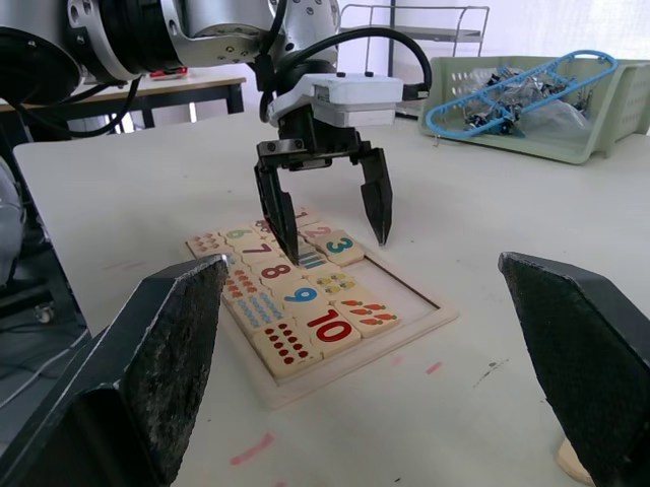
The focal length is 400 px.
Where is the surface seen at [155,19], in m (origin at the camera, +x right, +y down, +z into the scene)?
(-0.112, -0.148, 0.262)

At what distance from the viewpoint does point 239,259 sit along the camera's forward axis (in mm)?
306

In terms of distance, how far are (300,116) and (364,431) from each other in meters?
0.202

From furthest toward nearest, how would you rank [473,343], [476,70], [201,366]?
[476,70] → [473,343] → [201,366]

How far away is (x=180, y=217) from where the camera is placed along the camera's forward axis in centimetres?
39.2

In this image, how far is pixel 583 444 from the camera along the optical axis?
0.072 m

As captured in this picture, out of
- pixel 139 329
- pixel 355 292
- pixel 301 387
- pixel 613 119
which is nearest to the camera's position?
pixel 139 329

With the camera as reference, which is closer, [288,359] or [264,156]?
[288,359]

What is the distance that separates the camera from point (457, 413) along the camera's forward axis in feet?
0.603

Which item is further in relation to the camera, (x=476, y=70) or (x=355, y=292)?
(x=476, y=70)

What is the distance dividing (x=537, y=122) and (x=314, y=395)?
0.570 m

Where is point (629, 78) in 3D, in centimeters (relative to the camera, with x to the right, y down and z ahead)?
(35.2, -19.0, 45.3)

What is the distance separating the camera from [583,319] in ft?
0.229

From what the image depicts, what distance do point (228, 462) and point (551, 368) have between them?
0.456 ft

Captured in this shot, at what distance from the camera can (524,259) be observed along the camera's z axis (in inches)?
3.62

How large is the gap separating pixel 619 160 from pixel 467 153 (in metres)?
0.185

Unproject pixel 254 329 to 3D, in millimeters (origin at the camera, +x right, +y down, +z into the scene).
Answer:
(-41, 51, 234)

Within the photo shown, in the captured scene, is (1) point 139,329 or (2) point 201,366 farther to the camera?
(2) point 201,366

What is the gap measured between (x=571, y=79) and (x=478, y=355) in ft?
2.043

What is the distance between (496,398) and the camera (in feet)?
0.623

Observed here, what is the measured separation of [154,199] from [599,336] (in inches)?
17.33

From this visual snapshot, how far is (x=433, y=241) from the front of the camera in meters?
0.328

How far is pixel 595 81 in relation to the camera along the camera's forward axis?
621 millimetres
